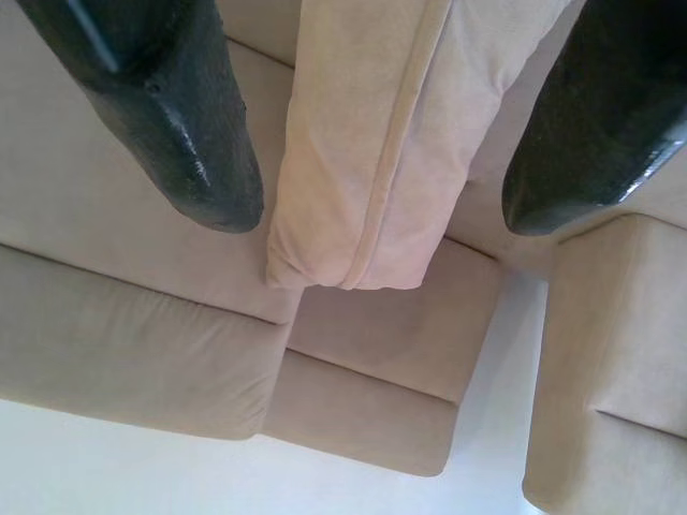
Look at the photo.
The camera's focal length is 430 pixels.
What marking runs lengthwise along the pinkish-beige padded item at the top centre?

A raised seam runs along its length.

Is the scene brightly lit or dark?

Fairly bright

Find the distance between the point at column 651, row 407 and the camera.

about 86cm

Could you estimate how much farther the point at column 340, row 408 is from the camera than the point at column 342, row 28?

about 58cm

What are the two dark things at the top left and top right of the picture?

Gripper fingers

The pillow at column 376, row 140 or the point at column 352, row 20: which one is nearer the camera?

the point at column 352, row 20

